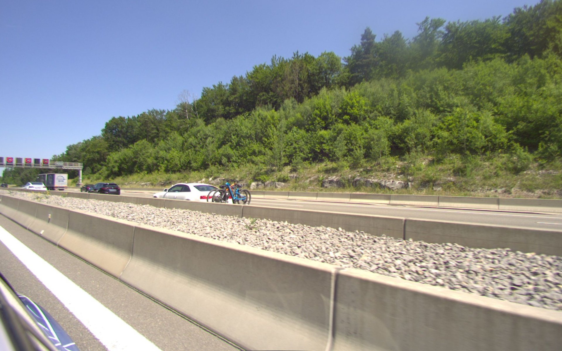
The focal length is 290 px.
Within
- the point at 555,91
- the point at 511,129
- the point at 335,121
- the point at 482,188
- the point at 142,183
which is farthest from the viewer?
the point at 142,183

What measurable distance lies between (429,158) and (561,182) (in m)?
11.0

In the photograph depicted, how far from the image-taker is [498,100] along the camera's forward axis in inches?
1193

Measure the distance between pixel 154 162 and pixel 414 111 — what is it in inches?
2222

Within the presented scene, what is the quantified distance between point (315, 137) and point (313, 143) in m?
0.90

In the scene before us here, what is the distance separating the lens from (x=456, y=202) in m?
20.5

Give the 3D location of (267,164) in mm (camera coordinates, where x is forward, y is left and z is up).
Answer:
(41300, 1255, 1426)

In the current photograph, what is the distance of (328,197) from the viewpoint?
1075 inches

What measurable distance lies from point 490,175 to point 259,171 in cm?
2659

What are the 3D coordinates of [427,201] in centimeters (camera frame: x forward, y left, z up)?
(2170, -1124, -193)

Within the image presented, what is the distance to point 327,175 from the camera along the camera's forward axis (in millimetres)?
34668

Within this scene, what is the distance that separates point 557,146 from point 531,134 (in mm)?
3729

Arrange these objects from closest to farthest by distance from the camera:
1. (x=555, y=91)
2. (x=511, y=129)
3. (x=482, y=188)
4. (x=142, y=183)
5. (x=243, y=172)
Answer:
(x=482, y=188)
(x=555, y=91)
(x=511, y=129)
(x=243, y=172)
(x=142, y=183)

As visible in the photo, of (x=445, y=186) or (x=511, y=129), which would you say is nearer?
(x=445, y=186)

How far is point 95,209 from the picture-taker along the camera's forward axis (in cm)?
887

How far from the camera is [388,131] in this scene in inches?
1402

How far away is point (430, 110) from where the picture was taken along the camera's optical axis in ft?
115

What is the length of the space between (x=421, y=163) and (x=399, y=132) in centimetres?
495

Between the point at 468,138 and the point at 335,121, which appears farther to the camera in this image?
the point at 335,121

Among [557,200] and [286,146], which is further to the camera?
[286,146]

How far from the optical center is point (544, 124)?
82.1ft

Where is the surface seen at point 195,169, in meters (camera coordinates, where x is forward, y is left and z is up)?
(57.59, 16.05, 0.89)

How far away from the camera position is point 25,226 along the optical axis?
9.10m
